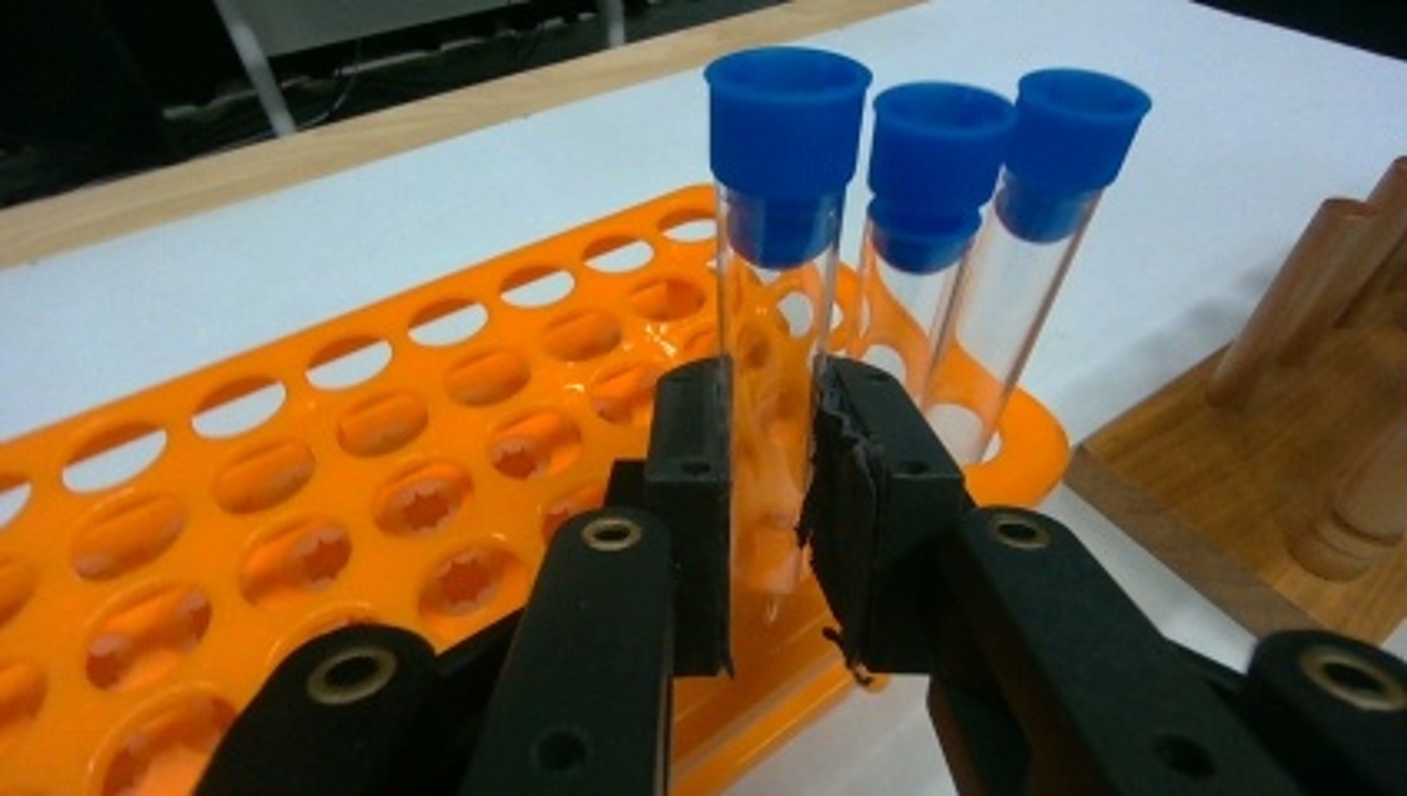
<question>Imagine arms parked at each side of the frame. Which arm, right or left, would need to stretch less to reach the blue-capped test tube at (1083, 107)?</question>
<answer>right</answer>
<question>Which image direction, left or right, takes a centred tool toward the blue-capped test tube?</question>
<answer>right</answer>
